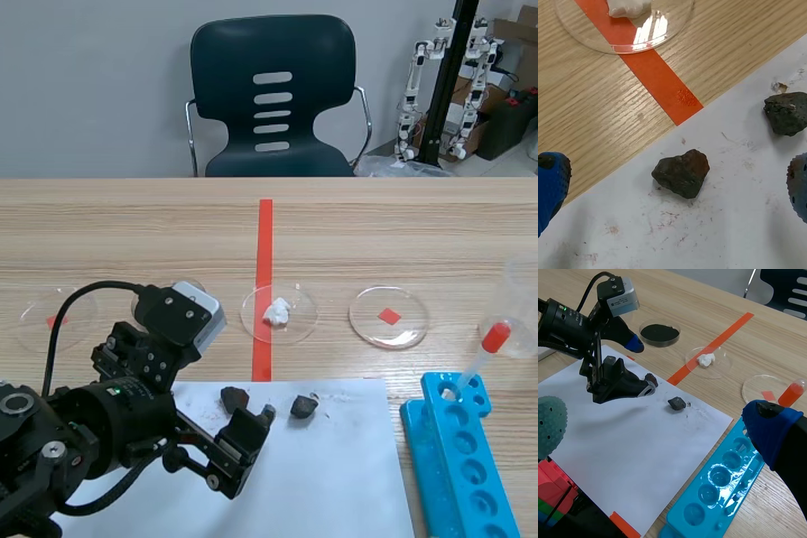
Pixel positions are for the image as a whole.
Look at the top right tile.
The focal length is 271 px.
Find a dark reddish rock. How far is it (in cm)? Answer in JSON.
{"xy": [681, 172], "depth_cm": 13.2}
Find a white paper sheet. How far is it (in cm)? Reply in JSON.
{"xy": [742, 255], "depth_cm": 13.9}
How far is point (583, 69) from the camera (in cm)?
16.5
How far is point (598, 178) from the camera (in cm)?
14.9
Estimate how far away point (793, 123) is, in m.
0.140
